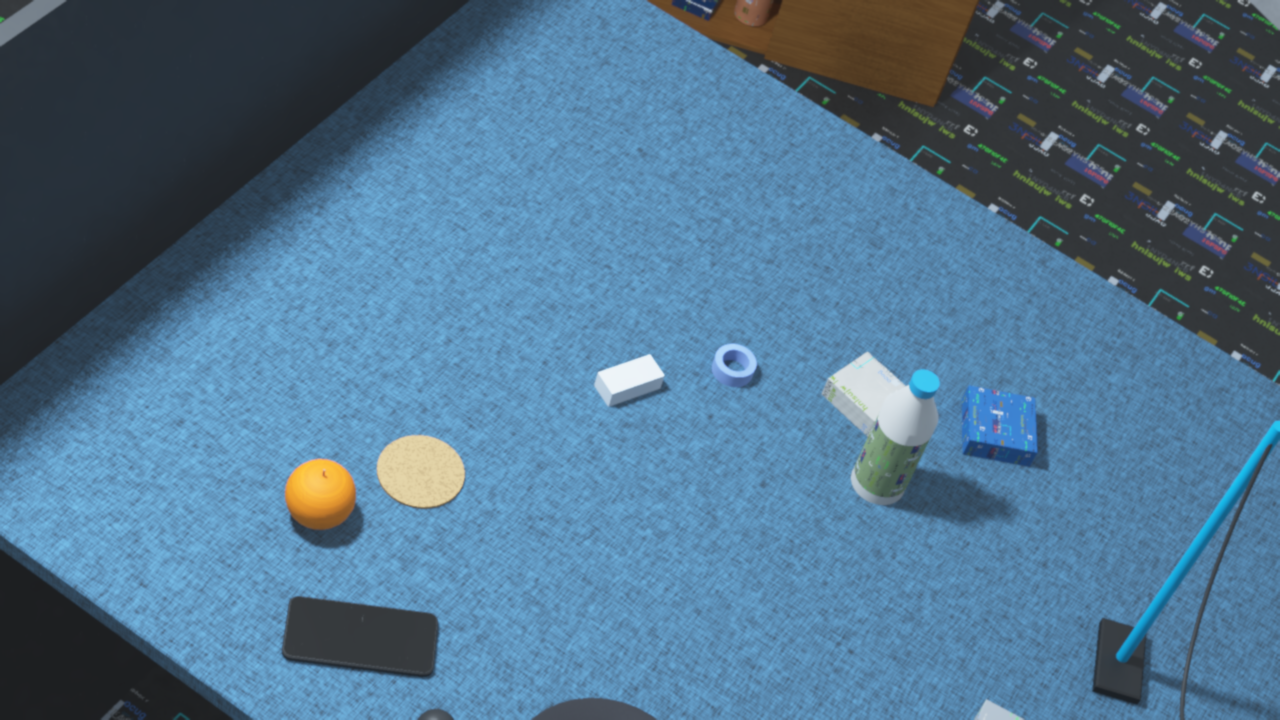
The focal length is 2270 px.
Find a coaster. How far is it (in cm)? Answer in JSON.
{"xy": [420, 472], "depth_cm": 243.6}
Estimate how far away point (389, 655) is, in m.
2.284
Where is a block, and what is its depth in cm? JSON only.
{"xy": [629, 380], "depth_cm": 254.6}
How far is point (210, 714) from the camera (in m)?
3.266
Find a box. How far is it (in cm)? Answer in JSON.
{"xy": [861, 390], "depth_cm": 259.3}
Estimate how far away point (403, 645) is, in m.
2.294
